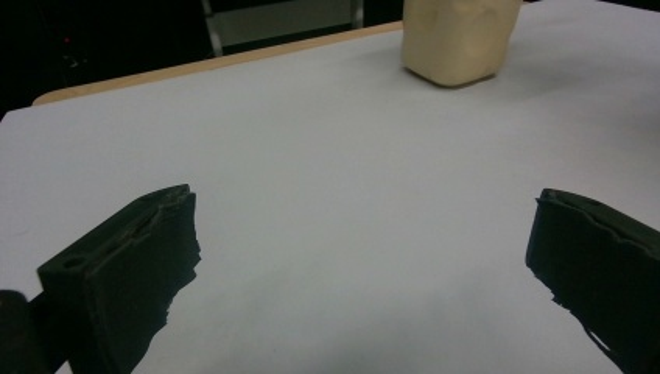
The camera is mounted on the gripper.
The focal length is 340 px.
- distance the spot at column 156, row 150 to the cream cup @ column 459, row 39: 27.0 cm
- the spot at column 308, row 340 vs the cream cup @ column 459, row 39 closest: the spot at column 308, row 340
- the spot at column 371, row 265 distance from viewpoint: 17.6 cm
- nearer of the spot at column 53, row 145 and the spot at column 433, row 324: the spot at column 433, row 324
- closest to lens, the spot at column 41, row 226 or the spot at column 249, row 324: the spot at column 249, row 324
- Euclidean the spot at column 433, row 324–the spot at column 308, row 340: 5.6 cm
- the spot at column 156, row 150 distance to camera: 26.8 cm
